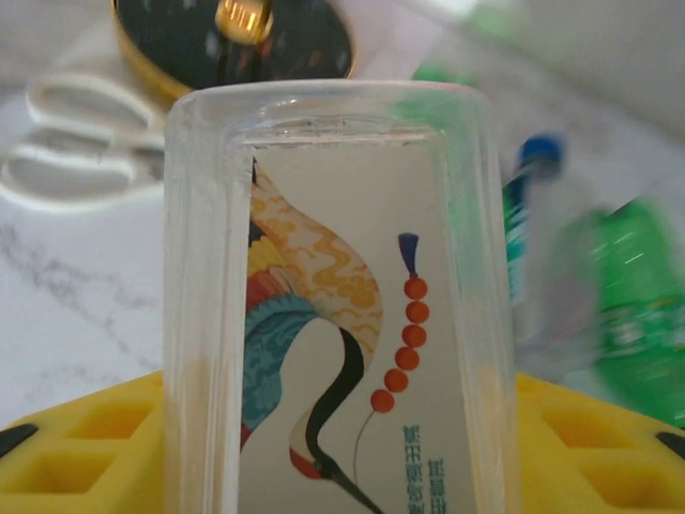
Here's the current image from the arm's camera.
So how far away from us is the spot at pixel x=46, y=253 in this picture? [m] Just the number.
0.197
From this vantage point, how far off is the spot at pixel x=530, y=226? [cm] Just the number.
23.7
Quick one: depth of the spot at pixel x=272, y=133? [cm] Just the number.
7.3
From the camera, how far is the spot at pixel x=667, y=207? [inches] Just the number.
14.6
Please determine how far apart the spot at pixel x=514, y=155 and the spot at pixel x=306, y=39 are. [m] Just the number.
0.182
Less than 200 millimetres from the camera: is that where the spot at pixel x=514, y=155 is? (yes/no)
No
